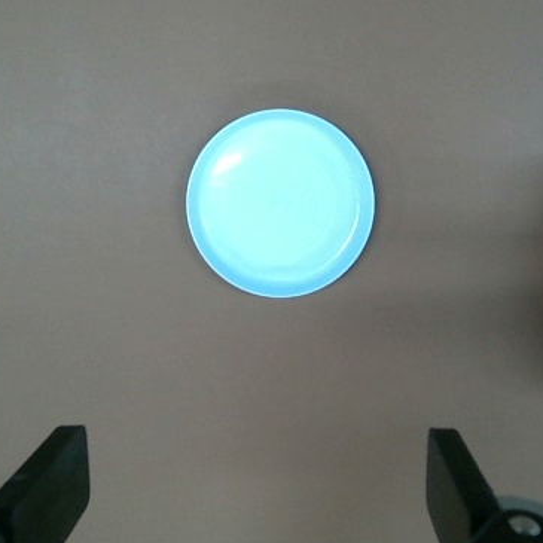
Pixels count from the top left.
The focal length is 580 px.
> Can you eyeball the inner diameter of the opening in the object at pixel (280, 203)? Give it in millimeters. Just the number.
173
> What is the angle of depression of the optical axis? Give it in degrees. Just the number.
81
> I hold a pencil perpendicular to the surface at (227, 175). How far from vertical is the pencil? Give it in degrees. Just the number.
8
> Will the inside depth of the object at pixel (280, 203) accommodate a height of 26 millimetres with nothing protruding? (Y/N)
N
